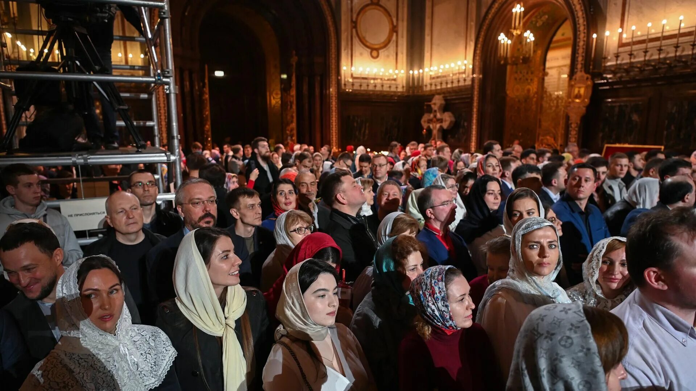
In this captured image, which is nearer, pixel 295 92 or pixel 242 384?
pixel 242 384

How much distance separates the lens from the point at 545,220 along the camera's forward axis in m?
2.41

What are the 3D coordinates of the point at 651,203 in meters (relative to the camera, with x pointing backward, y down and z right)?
(-4.48, 0.08, 3.38)

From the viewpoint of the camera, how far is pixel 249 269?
135 inches

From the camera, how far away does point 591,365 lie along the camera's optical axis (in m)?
1.21

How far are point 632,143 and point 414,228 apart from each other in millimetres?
10923

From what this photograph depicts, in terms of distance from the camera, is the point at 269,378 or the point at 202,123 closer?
the point at 269,378

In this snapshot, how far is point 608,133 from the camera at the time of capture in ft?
38.3

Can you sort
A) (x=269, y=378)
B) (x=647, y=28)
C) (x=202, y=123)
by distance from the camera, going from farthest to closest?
(x=202, y=123) → (x=647, y=28) → (x=269, y=378)

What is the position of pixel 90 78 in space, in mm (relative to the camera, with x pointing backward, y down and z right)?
(-2926, -849, -1870)

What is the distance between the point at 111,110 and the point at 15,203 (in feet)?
3.55

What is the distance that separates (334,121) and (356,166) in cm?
816

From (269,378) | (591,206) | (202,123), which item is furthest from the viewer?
(202,123)

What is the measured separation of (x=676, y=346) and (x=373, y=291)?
149cm

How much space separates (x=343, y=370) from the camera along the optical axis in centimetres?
217

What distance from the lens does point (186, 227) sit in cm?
342

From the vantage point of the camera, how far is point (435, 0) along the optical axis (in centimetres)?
1745

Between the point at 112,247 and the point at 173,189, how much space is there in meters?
1.18

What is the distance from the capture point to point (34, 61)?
10.9 ft

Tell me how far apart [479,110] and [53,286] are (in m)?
15.5

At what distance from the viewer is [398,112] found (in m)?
18.5

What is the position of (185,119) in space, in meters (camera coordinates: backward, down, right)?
(-14.60, -2.75, -5.91)

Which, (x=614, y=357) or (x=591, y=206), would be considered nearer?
(x=614, y=357)
